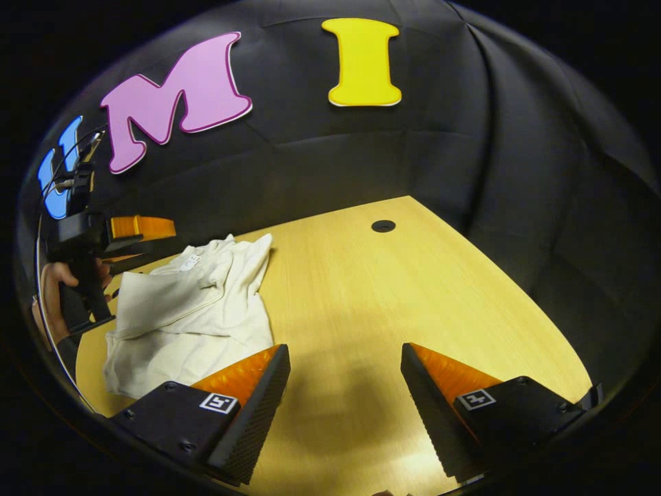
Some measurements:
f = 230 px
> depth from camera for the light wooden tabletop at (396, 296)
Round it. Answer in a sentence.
It's roughly 12 in from the lens.
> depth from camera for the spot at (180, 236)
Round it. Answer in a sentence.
It's roughly 21 in from the lens.
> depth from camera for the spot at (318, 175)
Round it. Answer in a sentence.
It's roughly 20 in from the lens.
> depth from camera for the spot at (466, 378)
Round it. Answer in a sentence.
It's roughly 3 in from the lens.
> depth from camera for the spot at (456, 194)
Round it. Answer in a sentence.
It's roughly 22 in from the lens.
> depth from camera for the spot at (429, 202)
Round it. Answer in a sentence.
It's roughly 24 in from the lens.
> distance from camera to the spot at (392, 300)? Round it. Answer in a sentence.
I'd say 12 in.
